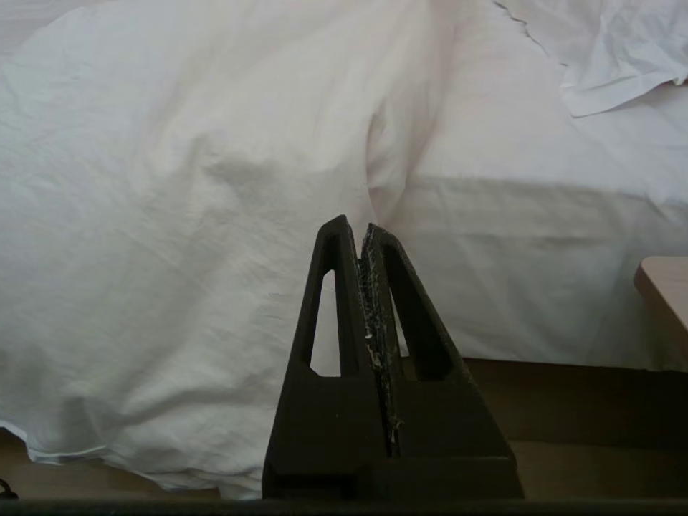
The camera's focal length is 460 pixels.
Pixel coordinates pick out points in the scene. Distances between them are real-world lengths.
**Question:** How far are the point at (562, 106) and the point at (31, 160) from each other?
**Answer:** The 3D distance between the point at (562, 106) and the point at (31, 160) comes to 50.2 centimeters.

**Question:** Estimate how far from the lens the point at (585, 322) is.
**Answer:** The range from the camera to the point at (585, 322) is 49.6 centimeters.

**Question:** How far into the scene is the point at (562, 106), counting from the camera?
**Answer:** The camera sees the point at (562, 106) at a depth of 47.9 centimeters.

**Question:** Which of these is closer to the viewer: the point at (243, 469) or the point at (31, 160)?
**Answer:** Of the two, the point at (243, 469) and the point at (31, 160), the one nearest the camera is the point at (31, 160).

